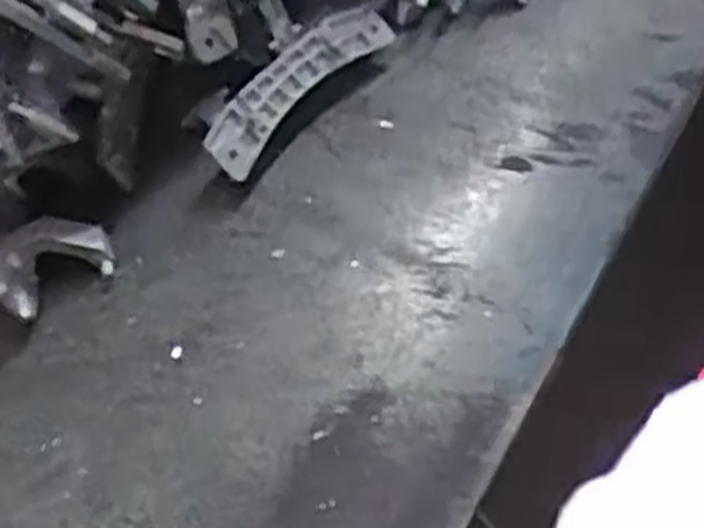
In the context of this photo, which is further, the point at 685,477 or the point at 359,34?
the point at 359,34

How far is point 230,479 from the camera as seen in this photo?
1.613 feet

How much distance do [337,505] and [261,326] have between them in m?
0.101

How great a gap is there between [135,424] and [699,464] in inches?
10.26

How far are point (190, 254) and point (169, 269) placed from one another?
1.5 centimetres

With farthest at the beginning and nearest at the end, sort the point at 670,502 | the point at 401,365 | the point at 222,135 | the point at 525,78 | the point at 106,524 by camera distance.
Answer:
1. the point at 525,78
2. the point at 222,135
3. the point at 401,365
4. the point at 106,524
5. the point at 670,502

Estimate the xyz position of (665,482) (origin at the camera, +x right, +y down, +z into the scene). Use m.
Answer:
(0.102, 0.072, 0.360)

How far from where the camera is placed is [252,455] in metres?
0.499

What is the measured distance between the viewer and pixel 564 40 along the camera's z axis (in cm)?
76.5

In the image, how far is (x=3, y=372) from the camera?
512mm

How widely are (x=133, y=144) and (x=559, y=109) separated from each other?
1.221ft

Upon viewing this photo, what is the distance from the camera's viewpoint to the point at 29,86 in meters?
0.511

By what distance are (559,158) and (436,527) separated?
462 millimetres

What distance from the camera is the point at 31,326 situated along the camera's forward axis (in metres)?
0.527

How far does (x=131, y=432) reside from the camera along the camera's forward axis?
19.73 inches

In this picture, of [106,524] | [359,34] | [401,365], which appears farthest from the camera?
[359,34]

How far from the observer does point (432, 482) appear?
501 mm

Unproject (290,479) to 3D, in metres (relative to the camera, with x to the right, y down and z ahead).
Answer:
(-0.028, 0.099, 0.493)

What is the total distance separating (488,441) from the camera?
20.18 inches

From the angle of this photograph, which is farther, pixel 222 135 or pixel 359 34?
pixel 359 34

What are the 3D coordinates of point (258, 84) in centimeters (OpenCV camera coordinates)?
(-5.3, -10.1, 60.5)

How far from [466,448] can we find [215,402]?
0.396 feet

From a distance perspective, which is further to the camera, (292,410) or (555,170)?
(555,170)
